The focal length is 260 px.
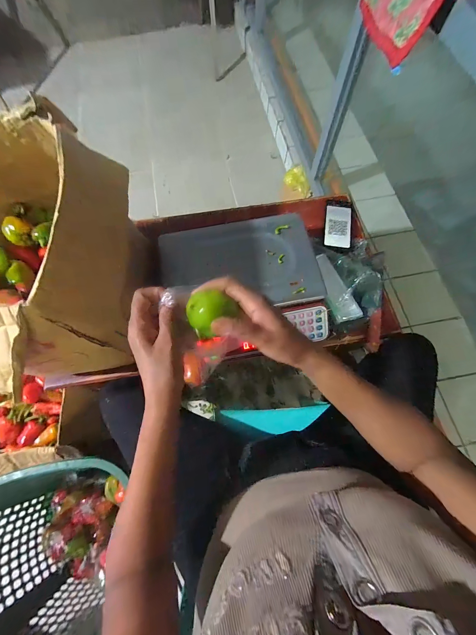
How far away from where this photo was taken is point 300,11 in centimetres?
160.9

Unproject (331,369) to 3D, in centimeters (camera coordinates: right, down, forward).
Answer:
(11.0, 6.0, 30.6)

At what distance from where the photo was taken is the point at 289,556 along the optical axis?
234 mm

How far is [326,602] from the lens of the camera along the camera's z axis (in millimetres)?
207

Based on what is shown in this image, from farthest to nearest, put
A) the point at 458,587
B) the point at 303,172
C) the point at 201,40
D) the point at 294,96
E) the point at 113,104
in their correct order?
the point at 201,40 > the point at 113,104 > the point at 294,96 > the point at 303,172 > the point at 458,587

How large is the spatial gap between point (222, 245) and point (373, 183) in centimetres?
107.1

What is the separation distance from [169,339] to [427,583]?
11.62 inches

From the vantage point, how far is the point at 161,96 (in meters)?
1.534

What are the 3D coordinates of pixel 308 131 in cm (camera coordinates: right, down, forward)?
(33.9, -89.8, 126.3)

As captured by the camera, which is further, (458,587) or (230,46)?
(230,46)

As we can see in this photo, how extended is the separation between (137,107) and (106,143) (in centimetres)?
26.3

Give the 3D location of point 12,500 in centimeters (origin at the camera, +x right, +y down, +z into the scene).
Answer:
(-57.1, 46.2, 66.3)

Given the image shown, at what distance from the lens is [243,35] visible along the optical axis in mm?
1750

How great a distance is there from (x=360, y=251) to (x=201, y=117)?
1.519 metres

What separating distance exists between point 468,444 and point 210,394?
84.6 centimetres

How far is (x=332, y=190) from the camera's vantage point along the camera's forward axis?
115.2 centimetres

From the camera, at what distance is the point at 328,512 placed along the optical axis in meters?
0.264

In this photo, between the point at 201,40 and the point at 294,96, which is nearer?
the point at 294,96

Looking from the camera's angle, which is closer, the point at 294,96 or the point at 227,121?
the point at 294,96

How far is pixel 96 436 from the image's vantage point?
0.742 metres

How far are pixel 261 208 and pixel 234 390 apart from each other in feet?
2.118

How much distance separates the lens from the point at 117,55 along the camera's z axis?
1460 mm

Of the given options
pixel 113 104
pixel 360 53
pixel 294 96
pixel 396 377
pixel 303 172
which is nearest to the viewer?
pixel 396 377
